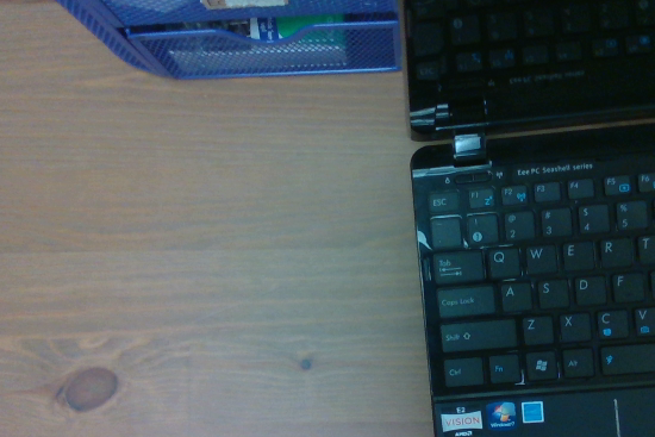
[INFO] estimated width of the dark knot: 3 centimeters
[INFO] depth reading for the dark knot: 36 centimeters
